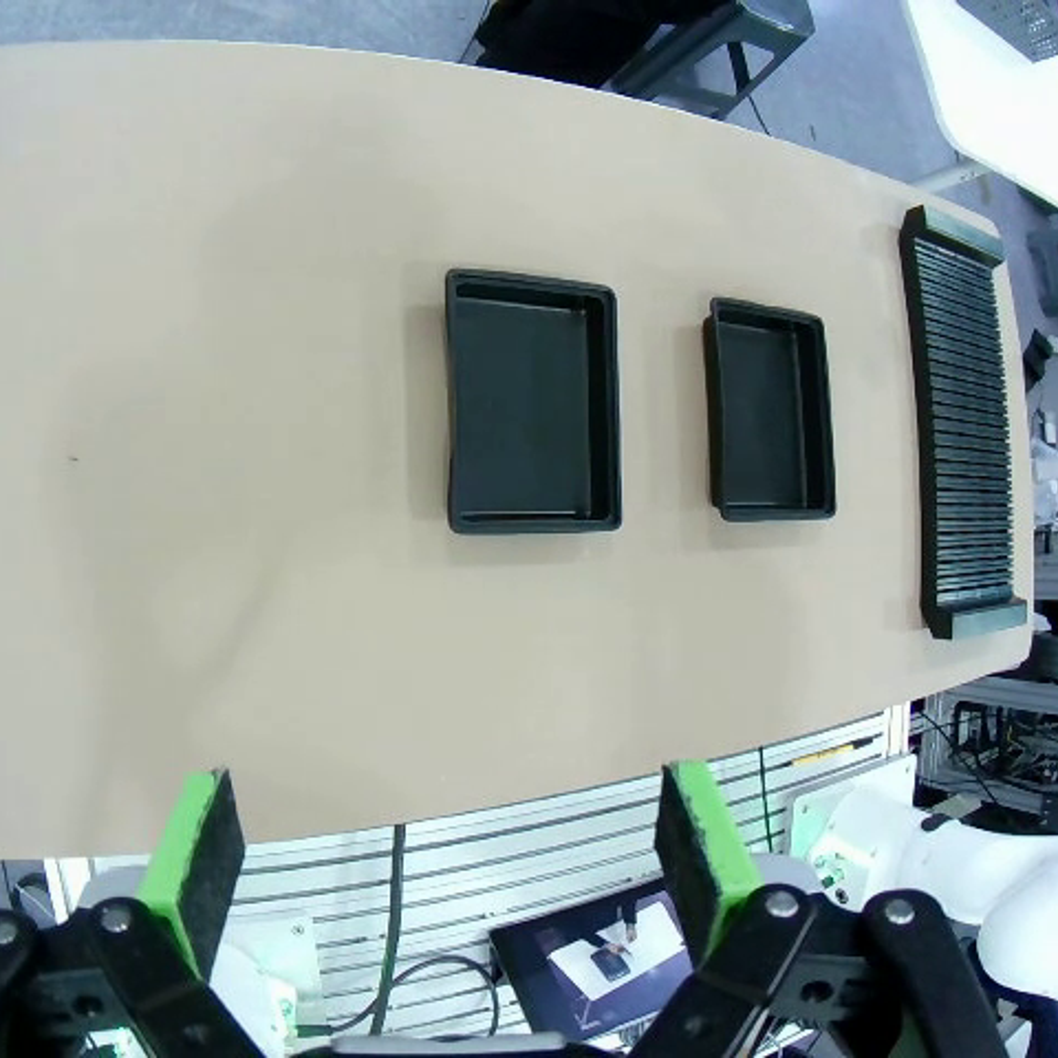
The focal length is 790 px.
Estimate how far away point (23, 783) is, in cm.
47.1
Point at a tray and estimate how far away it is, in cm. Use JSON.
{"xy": [532, 358], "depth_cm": 59.5}
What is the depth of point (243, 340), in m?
0.52
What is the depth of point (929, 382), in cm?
74.0
